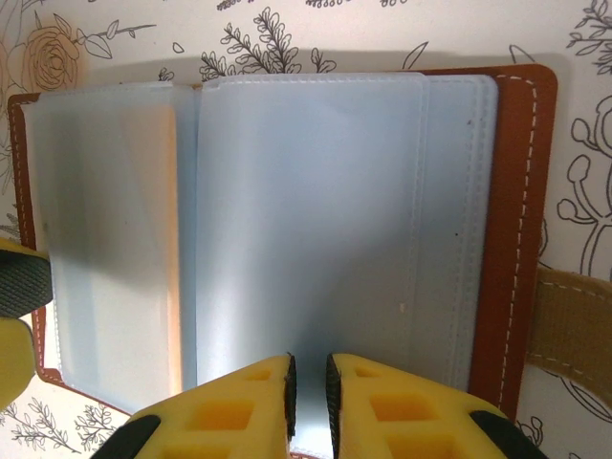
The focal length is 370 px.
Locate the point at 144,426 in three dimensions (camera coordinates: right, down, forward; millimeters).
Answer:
(-26, 32, 59)

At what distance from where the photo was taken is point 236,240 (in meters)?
0.09

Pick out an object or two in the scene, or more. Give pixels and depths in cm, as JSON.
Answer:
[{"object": "pocket sleeve", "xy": [316, 239], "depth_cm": 8.6}]

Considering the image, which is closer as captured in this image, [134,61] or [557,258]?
[557,258]

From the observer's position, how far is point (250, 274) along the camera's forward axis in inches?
3.63

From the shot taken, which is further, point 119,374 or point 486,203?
point 119,374

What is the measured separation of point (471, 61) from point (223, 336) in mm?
87

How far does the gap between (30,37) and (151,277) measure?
9.6 centimetres

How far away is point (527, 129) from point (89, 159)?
110 mm

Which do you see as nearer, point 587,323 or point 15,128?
point 587,323

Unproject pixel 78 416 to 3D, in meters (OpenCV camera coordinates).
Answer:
(-0.087, 0.071, 0.139)

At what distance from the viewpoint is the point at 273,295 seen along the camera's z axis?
0.300 ft

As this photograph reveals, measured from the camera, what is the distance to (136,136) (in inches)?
3.77

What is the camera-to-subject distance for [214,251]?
0.10m

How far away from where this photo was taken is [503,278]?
0.08 metres

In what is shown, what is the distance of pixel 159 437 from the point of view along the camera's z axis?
5.7cm

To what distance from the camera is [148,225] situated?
0.325 feet

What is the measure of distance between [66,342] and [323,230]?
0.322ft
